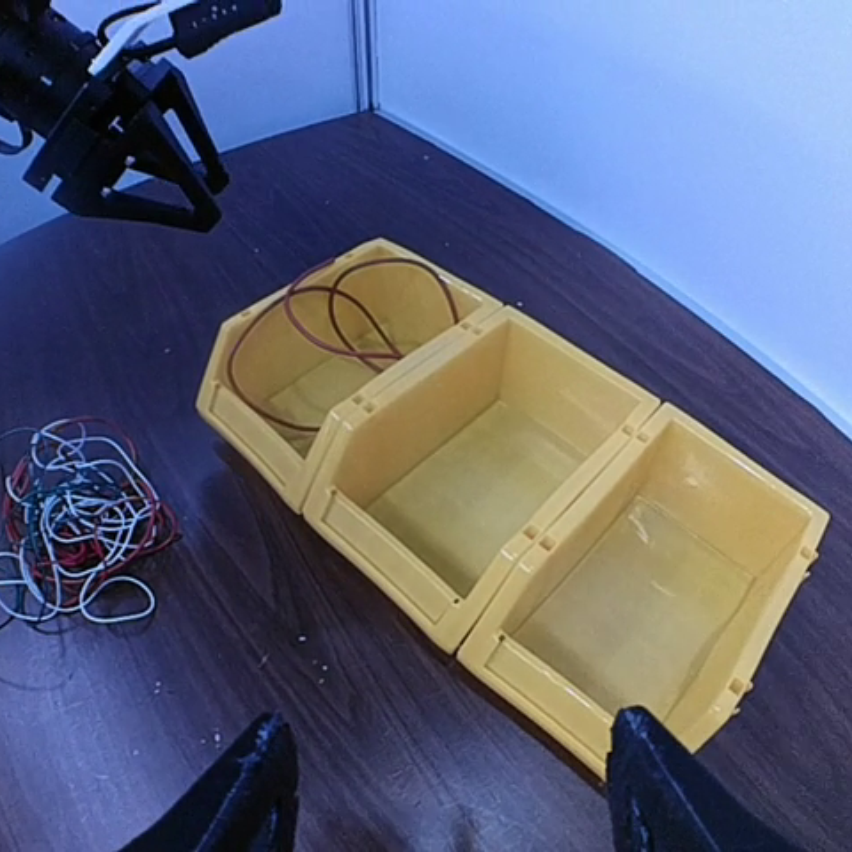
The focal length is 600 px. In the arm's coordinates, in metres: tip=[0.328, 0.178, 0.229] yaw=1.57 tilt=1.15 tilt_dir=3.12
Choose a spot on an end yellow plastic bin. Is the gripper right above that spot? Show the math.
End yellow plastic bin: at (650, 599)
Going straight down, the gripper lands at: (434, 827)
Offset right in the image ≈ 0.129 m
Offset up in the image ≈ 0.125 m
Image right, in the arm's axes = (cos(yaw), sin(yaw)) = (cos(1.57), sin(1.57)) = (0.001, 1.000)
Image up, in the arm's axes = (-sin(yaw), cos(yaw)) = (-1.000, 0.001)
Move = offset right × image right + offset up × image up = 0.129 × (0.001, 1.000) + 0.125 × (-1.000, 0.001) = (-0.125, 0.129) m
New position = tip + move = (0.328, 0.178) + (-0.125, 0.129) = (0.203, 0.307) m
Distance to move = √((-0.125)² + 0.129²) = 0.180 m
Lined up (within 0.02 m)? 0.180 ≥ 0.02, so no
